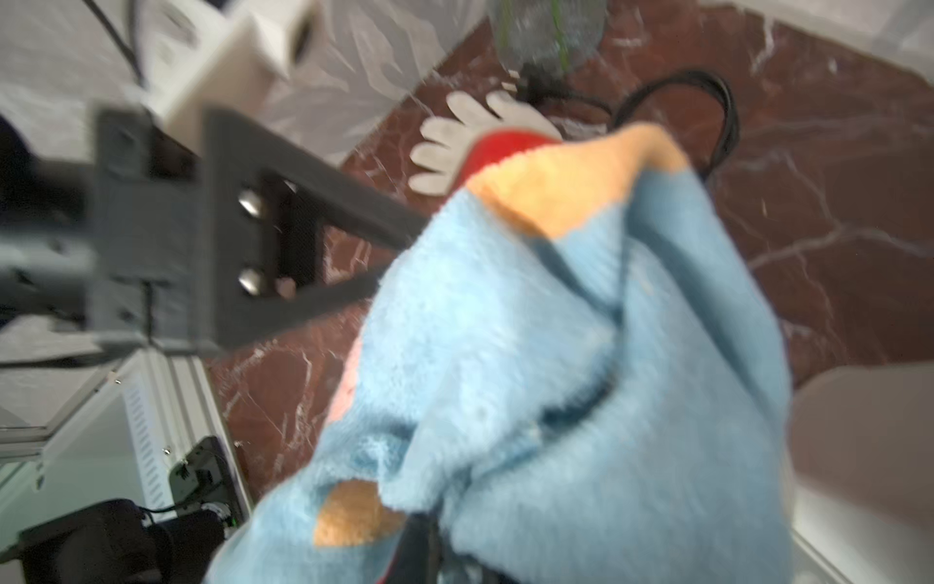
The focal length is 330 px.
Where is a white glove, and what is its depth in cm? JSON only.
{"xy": [439, 155], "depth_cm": 39.5}
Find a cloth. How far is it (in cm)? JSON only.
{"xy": [569, 262], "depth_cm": 6.2}
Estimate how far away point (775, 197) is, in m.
0.278
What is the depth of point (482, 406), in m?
0.061
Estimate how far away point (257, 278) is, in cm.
9.7
